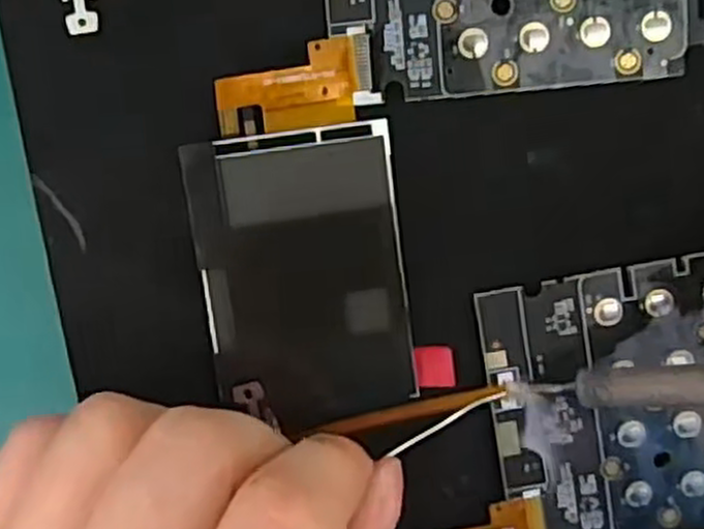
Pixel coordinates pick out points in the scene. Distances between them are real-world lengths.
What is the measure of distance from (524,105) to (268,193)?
5.6 cm

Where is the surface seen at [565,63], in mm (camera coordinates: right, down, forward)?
(44, -41, 165)

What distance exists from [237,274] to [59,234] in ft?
0.128

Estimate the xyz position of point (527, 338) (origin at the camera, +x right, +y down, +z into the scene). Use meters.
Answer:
(0.038, 0.016, 0.176)

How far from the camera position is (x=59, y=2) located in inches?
6.17

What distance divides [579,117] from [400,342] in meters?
0.060

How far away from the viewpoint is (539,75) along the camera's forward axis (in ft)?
0.541

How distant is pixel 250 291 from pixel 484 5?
0.250 ft

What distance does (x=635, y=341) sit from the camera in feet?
0.587

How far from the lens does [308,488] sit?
133mm

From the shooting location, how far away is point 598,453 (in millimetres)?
182

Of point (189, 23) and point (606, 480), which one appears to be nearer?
point (189, 23)

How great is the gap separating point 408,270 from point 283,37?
5.5 cm

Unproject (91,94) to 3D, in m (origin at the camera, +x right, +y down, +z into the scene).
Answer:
(-0.054, -0.036, 0.162)

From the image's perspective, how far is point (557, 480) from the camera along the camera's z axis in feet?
0.601

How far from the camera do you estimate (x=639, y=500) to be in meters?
0.185

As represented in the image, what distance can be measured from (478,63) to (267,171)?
4.9cm

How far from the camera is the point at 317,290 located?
6.76 inches

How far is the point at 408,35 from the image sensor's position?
0.162m

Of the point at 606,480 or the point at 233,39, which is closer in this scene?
the point at 233,39
